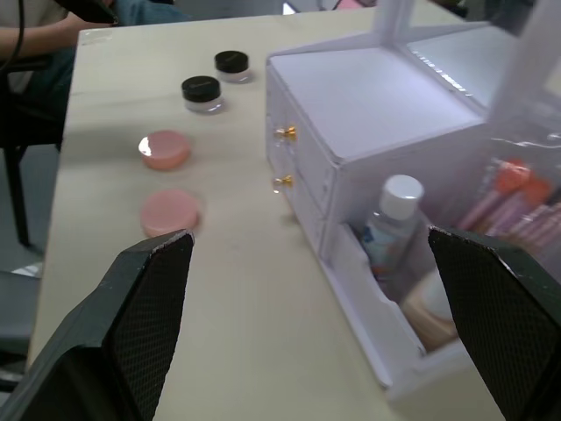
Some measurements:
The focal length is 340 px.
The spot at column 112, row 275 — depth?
6.6 cm
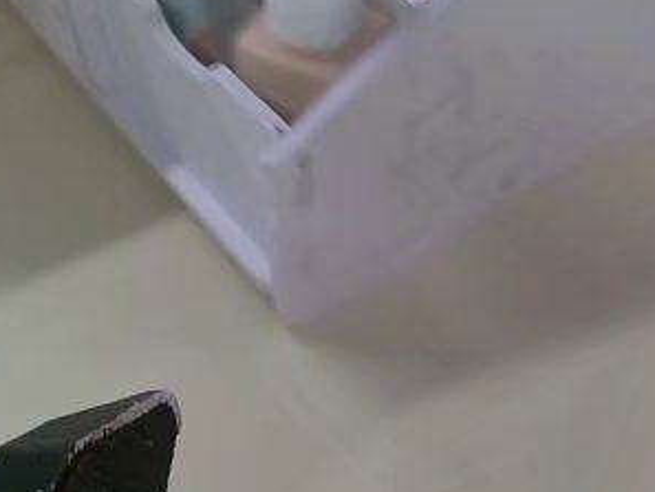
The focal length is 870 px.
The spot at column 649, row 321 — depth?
26.3 cm
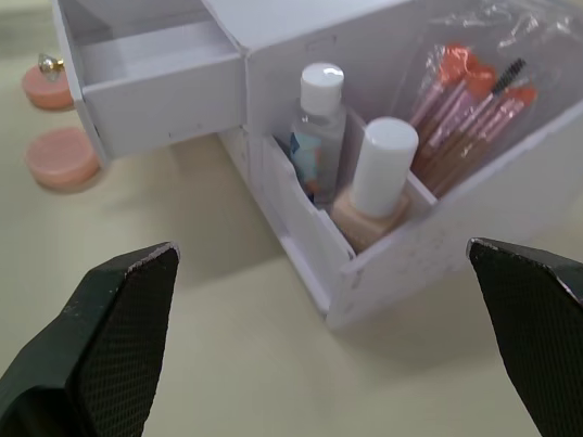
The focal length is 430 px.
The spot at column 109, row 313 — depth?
6.4 cm
